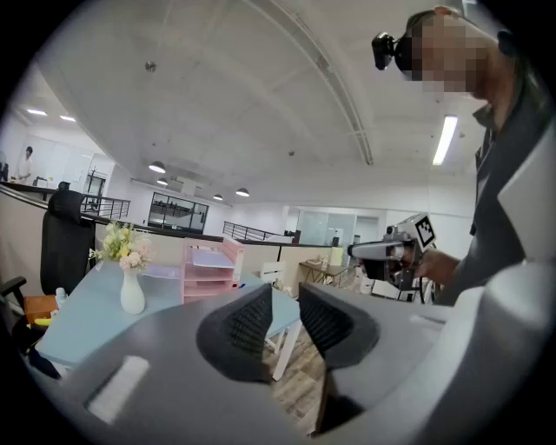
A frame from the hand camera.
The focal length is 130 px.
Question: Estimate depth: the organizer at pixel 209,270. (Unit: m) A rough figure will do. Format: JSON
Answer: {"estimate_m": 0.6}

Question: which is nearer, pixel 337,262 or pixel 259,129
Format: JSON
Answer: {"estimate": "pixel 337,262"}

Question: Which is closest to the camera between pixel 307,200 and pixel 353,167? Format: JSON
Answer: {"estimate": "pixel 353,167"}

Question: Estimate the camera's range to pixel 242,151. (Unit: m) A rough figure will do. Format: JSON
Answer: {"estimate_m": 4.0}

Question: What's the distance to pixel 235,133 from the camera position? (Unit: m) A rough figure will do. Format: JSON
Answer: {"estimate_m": 3.2}

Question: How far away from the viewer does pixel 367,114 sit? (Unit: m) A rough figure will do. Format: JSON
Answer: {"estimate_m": 1.7}

